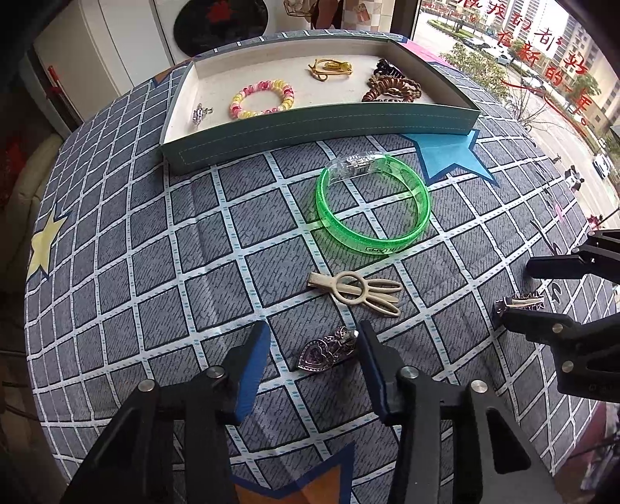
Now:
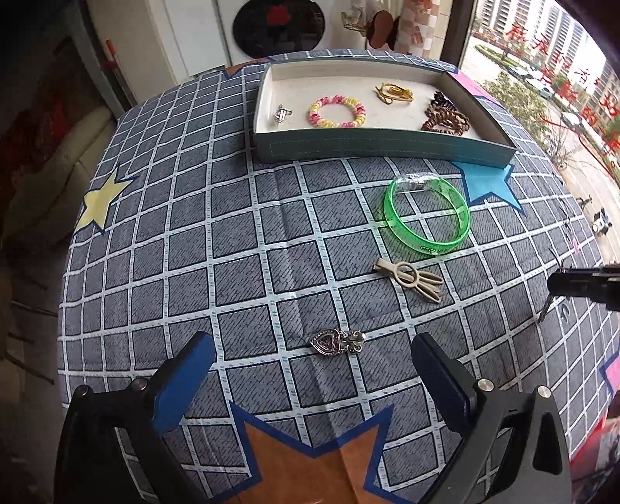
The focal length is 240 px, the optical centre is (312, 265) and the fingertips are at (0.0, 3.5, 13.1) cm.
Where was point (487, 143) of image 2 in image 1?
[443, 107]
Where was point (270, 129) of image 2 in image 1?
[189, 133]
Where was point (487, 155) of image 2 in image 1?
[444, 121]
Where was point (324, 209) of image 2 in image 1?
[245, 219]
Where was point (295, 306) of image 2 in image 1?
[222, 343]
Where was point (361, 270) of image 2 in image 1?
[293, 289]
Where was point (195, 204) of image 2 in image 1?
[117, 236]
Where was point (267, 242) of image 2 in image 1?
[184, 270]
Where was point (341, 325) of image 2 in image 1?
[276, 361]
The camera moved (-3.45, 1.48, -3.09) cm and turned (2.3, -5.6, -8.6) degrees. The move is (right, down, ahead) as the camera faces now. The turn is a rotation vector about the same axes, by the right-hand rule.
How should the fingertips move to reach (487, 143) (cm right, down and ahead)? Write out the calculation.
In image 1: (443, 107)
Lens distortion: too large to triangulate
Estimated depth ≈ 17.5 cm
Right of the camera ≈ 18.2 cm
Down from the camera ≈ -12.6 cm
From the fingertips = (right, down, depth) - fingertips = (18.2, -12.6, 17.5) - (0.0, 3.5, 13.1) = (18.2, -16.1, 4.4) cm
Would closing now pinch that exact spot? no
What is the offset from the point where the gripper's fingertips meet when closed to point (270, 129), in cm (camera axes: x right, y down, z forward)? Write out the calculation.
In image 1: (189, 133)
Lens distortion: too large to triangulate
Estimated depth ≈ 22.7 cm
Right of the camera ≈ -4.6 cm
Down from the camera ≈ -14.7 cm
From the fingertips = (right, down, depth) - fingertips = (-4.6, -14.7, 22.7) - (0.0, 3.5, 13.1) = (-4.6, -18.2, 9.6) cm
Would closing now pinch that exact spot? no
